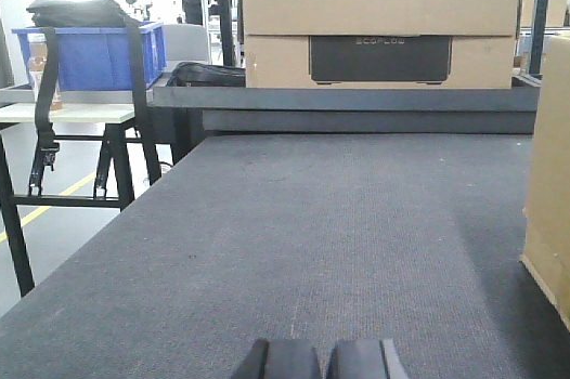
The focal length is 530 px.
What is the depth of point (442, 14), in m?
0.993
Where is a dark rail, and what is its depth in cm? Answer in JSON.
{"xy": [349, 96], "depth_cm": 101.0}
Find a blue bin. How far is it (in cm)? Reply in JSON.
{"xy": [88, 53], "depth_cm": 152.4}
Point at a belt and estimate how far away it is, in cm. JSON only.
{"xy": [305, 244], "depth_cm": 55.9}
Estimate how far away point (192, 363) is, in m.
0.371
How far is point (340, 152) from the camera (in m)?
0.900
